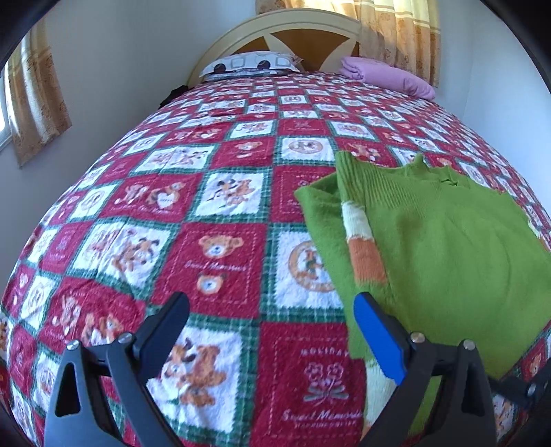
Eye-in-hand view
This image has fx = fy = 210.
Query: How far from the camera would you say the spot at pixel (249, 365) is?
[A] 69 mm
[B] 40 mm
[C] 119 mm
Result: [C] 119 mm
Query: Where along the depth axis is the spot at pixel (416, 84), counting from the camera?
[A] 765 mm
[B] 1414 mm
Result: [A] 765 mm
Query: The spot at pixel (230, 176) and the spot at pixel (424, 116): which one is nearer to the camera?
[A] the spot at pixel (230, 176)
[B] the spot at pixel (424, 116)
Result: [A] the spot at pixel (230, 176)
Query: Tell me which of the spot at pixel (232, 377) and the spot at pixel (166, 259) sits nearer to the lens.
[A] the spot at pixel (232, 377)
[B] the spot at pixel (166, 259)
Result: [A] the spot at pixel (232, 377)
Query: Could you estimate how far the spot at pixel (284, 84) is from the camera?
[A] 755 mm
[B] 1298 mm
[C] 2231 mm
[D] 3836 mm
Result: [A] 755 mm
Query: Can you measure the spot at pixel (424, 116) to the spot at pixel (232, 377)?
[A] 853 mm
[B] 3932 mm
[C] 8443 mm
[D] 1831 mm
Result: [A] 853 mm
